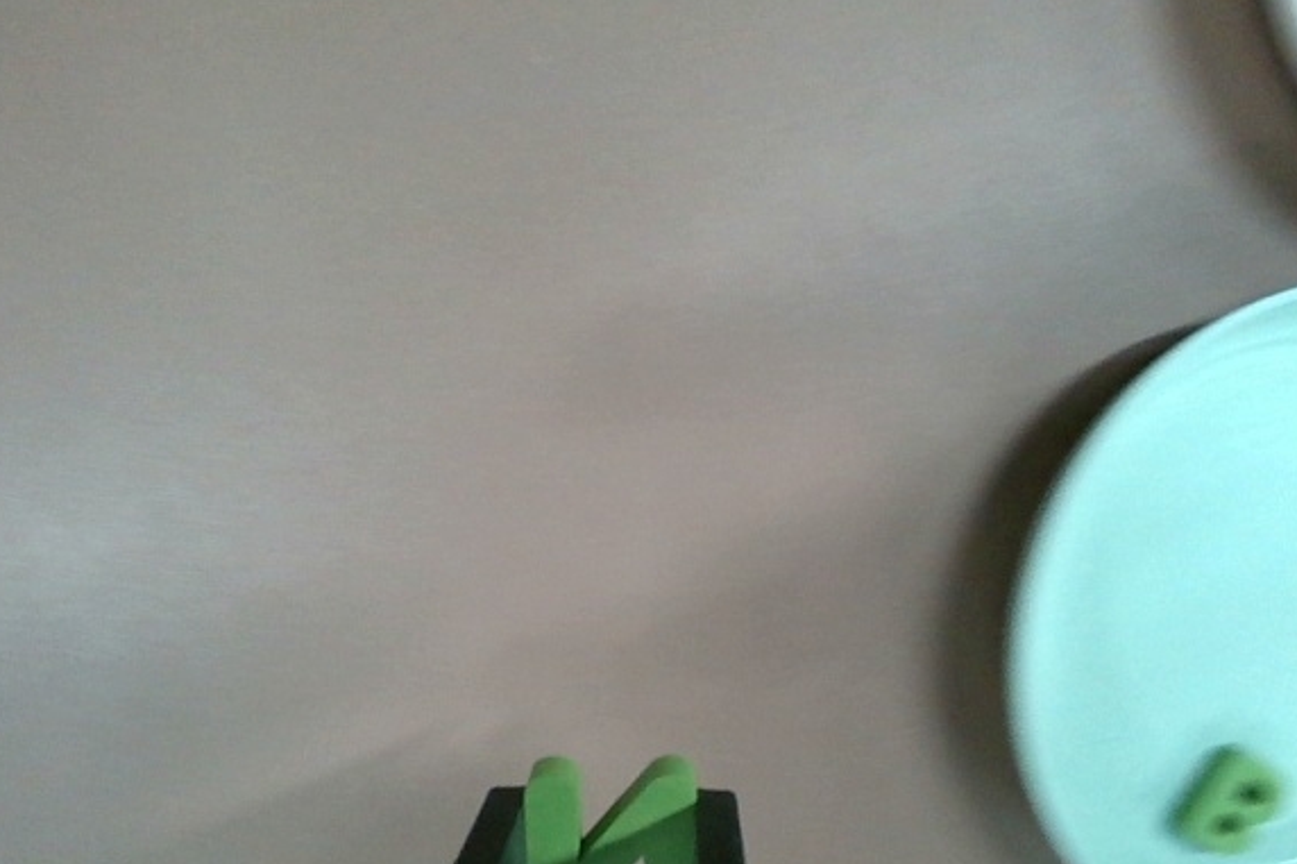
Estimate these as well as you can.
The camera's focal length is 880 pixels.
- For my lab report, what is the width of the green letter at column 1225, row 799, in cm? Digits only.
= 3.2
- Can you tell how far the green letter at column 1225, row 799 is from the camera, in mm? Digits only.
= 259
